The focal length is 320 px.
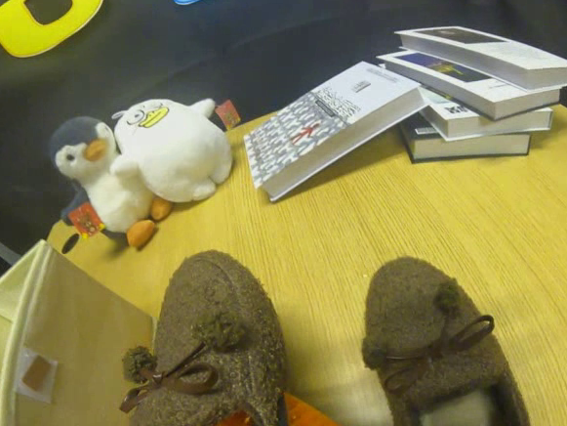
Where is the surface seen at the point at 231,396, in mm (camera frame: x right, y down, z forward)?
(-21, 82, 106)

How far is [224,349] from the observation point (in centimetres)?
12.4

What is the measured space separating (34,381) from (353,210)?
35.5cm

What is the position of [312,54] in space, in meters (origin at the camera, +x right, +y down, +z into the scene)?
(0.072, -0.442, 0.679)

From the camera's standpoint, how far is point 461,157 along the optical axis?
35.7cm

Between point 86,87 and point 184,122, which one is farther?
point 86,87

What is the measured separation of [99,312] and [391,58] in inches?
22.31

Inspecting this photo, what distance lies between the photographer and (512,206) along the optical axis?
11.17 inches

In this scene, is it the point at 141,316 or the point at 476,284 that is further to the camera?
the point at 141,316

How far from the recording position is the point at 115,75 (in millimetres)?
613

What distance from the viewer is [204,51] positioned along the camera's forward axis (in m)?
0.63

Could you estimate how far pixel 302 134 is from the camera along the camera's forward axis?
16.30 inches

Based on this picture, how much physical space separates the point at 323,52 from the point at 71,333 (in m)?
0.78

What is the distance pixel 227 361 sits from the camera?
12.1 centimetres

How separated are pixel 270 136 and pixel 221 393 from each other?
419 mm

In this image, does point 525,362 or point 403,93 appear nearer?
point 525,362

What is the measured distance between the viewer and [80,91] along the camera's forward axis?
23.91 inches

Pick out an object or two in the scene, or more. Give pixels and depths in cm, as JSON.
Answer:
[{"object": "beige storage box", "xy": [48, 389], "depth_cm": 14.3}, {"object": "desk", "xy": [515, 234], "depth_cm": 26.3}, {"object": "books", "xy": [476, 92], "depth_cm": 30.1}]
